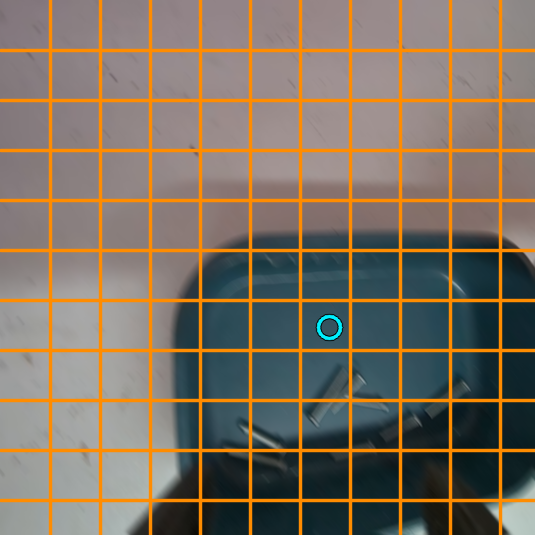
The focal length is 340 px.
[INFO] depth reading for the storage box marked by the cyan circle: 25.9 centimeters.
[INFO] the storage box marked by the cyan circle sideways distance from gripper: Right by 1.1 centimeters.
